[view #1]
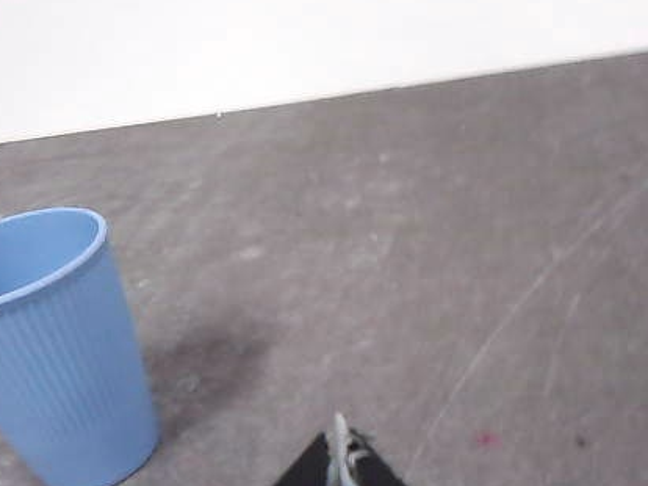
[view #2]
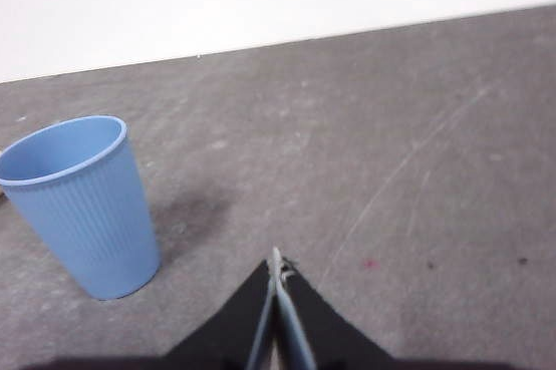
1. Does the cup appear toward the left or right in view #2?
left
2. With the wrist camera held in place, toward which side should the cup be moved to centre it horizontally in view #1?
right
